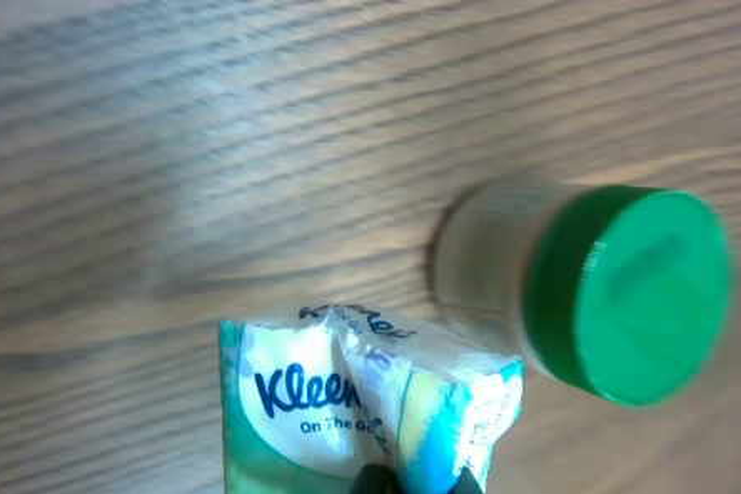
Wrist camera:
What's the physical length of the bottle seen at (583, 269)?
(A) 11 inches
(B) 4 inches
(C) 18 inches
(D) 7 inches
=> (B) 4 inches
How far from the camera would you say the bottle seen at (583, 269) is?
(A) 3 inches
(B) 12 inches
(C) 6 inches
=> (C) 6 inches
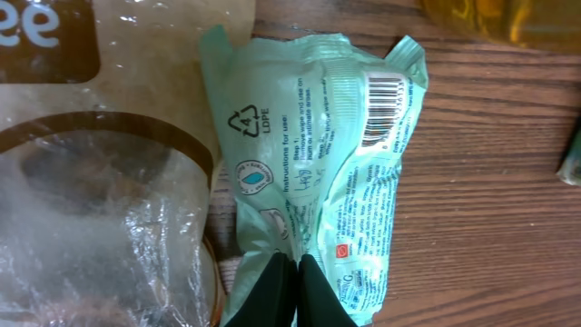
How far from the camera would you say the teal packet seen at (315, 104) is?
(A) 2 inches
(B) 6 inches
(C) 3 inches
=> (C) 3 inches
